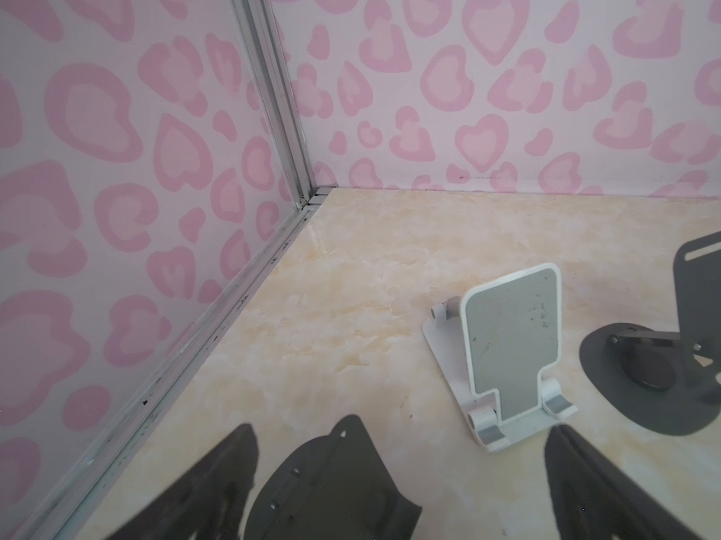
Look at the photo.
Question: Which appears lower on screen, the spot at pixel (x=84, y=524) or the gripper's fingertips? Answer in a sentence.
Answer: The spot at pixel (x=84, y=524) is lower in the picture.

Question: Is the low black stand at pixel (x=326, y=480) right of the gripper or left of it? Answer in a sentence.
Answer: To grasp the low black stand at pixel (x=326, y=480), the jaws have to slide left.

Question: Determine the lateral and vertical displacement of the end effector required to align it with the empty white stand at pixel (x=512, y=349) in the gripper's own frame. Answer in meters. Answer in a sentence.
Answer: The in-plane displacement from the gripper axis to the empty white stand at pixel (x=512, y=349) amounts to 0.068 m to the right and 0.034 m down.

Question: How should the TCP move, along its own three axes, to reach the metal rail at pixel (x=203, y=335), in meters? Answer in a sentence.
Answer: In the gripper's frame, the offset from the fingertips to the metal rail at pixel (x=203, y=335) is 0.204 m to the left, 0.115 m down and 0.198 m forward.

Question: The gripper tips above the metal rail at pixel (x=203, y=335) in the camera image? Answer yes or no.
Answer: No.

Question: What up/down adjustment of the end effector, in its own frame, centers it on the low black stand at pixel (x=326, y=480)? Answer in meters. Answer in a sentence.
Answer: In the tool frame, the vertical correction needed to align with the low black stand at pixel (x=326, y=480) is 0.035 m down.

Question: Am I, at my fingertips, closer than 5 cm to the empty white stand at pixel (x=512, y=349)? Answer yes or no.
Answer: no

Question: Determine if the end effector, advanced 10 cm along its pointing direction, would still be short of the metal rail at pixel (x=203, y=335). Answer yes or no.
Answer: yes

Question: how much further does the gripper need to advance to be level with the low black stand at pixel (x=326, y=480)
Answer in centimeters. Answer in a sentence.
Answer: The approach-axis offset between the TCP and the low black stand at pixel (x=326, y=480) is 1.1 cm.

